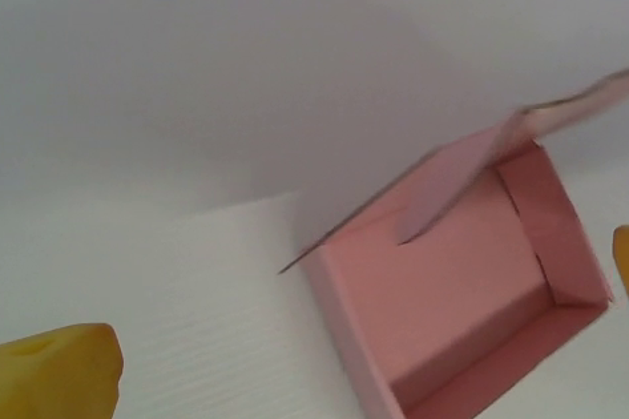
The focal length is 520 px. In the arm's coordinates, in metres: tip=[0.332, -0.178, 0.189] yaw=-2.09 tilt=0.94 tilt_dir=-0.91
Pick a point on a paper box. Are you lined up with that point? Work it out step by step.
Paper box: pixel (460, 305)
Where the gripper would land if it went straight down: (199, 359)
Offset right in the image ≈ 0.142 m
Offset up in the image ≈ 0.032 m
Image right, in the arm's axes = (cos(yaw), sin(yaw)) = (cos(-2.09), sin(-2.09)) = (-0.496, -0.868)
Image up, in the arm's axes = (-sin(yaw), cos(yaw)) = (0.868, -0.496)
Move = offset right × image right + offset up × image up = 0.142 × (-0.496, -0.868) + 0.032 × (0.868, -0.496) = (-0.043, -0.139) m
Goal = tip + move = (0.332, -0.178) + (-0.043, -0.139) = (0.289, -0.317) m
Distance to move = √((-0.043)² + (-0.139)²) = 0.145 m
Lined up (within 0.02 m)? 0.145 ≥ 0.02, so no
